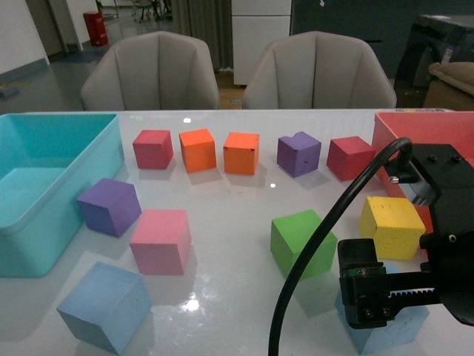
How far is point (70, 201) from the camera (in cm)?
42.2
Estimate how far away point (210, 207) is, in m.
0.51
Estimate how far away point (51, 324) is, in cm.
32.9
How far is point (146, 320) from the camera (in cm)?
32.8
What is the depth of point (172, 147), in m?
0.61
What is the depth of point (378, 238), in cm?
37.7
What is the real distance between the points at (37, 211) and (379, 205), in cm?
44.7
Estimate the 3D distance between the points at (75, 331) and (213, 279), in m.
0.16
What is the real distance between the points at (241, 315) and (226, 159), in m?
0.30
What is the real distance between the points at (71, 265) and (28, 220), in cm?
10.3
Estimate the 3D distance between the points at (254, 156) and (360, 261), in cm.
34.3
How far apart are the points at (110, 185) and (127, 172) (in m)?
0.14
